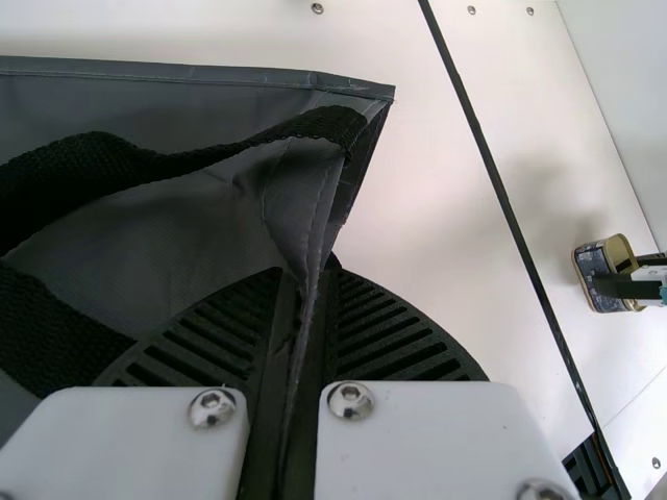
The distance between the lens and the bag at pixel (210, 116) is 32.1 centimetres.
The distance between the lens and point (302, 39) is 42.0 centimetres.
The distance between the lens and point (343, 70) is 43.6 centimetres.
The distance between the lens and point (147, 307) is 25.7 centimetres.
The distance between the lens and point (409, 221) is 43.3 centimetres.
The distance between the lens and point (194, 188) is 29.9 centimetres.
